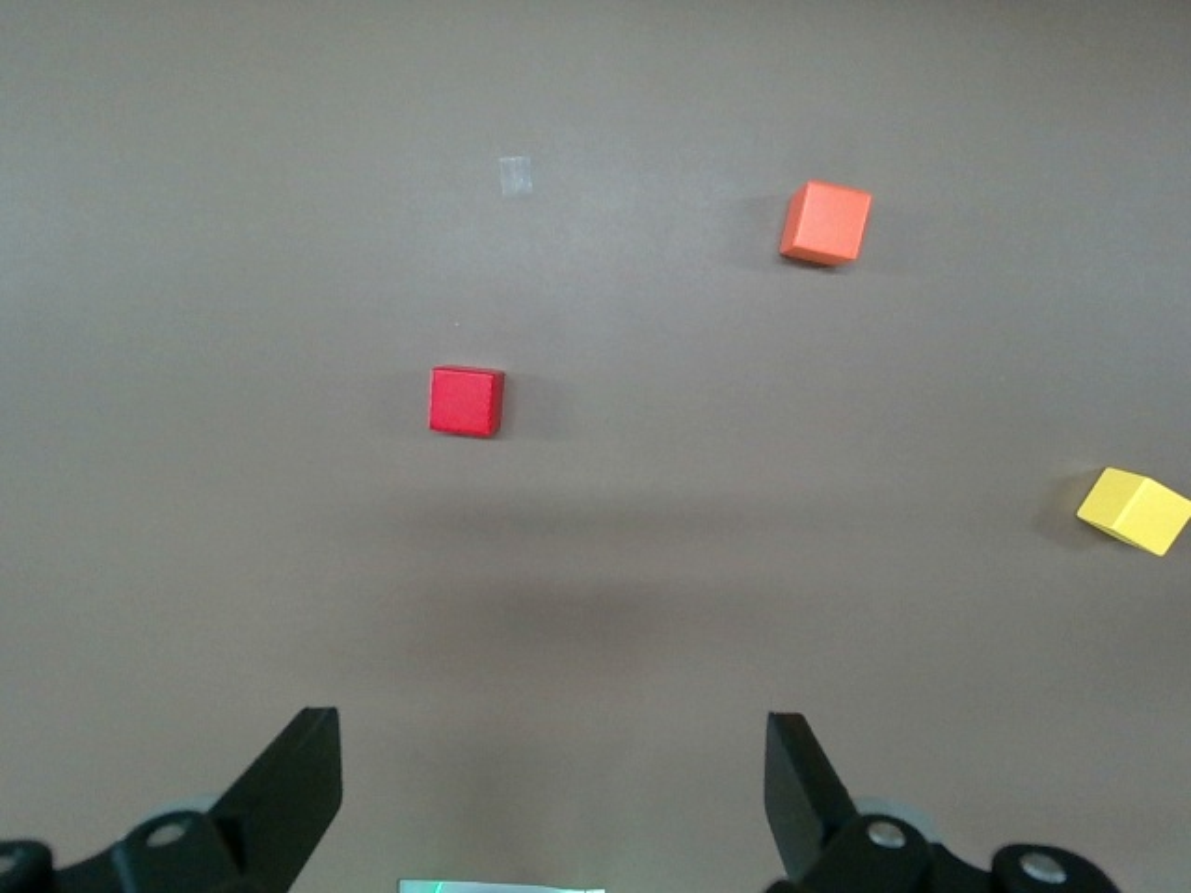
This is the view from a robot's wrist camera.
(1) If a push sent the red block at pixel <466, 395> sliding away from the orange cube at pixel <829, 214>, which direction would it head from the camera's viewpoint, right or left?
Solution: Left.
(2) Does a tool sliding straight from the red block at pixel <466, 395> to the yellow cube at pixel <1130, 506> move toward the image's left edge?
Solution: No.
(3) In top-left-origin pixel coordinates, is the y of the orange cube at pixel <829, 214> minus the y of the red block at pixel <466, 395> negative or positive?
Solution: Negative.
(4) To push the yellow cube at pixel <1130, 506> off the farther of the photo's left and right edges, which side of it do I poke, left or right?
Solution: Right.
